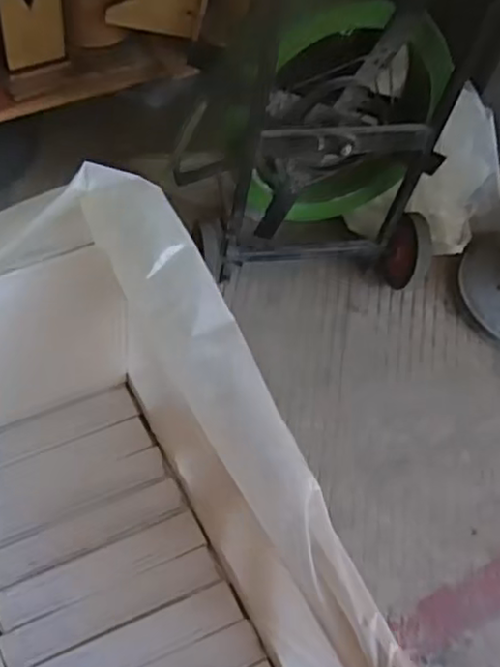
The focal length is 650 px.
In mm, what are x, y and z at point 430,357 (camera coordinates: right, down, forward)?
(474, 82, 1851)

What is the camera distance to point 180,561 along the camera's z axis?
0.895 meters

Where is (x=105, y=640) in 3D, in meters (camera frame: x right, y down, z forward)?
(-0.195, 0.419, 0.812)

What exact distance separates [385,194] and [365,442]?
2.272ft

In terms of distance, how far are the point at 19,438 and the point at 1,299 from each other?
0.758 ft

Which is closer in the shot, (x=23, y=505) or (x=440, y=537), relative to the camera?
(x=23, y=505)

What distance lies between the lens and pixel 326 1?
5.173ft

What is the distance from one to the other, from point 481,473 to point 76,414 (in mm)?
1070

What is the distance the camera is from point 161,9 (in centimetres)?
189.2

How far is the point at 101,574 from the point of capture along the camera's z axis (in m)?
0.872

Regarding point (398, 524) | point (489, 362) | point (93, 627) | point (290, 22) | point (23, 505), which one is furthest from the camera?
point (489, 362)

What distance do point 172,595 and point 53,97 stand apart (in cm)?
162.7

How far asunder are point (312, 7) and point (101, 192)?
3.461 feet

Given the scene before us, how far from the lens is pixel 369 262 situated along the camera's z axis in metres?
1.918

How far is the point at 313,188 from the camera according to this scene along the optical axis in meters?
1.851

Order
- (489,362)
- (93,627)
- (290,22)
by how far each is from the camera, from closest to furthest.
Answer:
(93,627), (290,22), (489,362)

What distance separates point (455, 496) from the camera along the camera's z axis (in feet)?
5.032

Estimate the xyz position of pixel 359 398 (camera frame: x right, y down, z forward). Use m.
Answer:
(0.266, 0.179, 1.690)

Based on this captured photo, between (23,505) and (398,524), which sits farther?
(398,524)

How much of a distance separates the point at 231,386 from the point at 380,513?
0.857 meters

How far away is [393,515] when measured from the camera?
142.7 centimetres

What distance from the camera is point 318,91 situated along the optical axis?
5.026ft

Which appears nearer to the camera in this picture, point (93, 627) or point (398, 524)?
point (93, 627)
